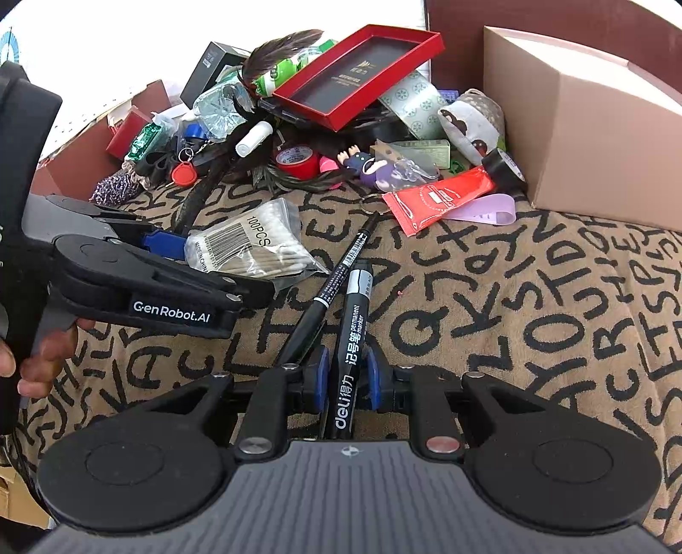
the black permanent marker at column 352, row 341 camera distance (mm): 142
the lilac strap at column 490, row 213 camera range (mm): 224
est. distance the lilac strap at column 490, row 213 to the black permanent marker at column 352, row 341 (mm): 155
